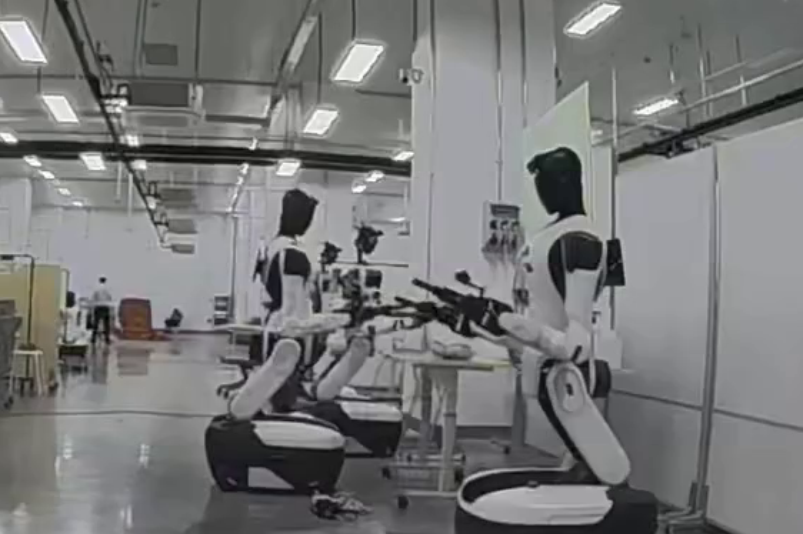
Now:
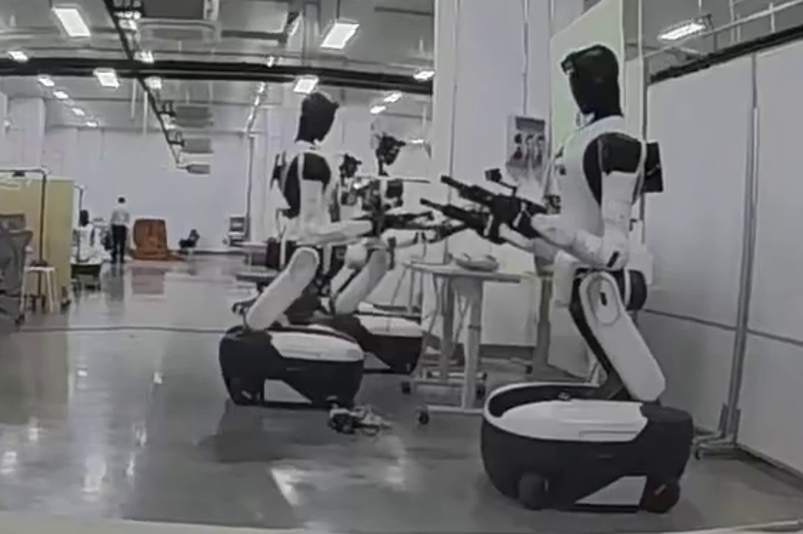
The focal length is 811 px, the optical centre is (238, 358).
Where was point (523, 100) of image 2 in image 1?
[498, 185]
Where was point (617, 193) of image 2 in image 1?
[580, 289]
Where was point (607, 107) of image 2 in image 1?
[571, 206]
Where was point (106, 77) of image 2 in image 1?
[92, 160]
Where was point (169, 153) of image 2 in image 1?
[154, 233]
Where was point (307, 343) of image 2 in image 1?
[290, 431]
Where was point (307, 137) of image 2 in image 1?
[288, 233]
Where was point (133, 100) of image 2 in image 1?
[119, 181]
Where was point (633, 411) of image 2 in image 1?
[600, 495]
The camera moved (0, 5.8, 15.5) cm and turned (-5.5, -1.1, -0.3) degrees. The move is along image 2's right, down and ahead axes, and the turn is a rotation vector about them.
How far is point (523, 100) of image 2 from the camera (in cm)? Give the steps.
Match in image 1: (498, 185)
Lens distortion: too large to triangulate
Depth ≈ 596.2 cm
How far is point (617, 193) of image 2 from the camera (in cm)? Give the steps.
Match in image 1: (580, 289)
Lens distortion: too large to triangulate
Depth ≈ 238.9 cm
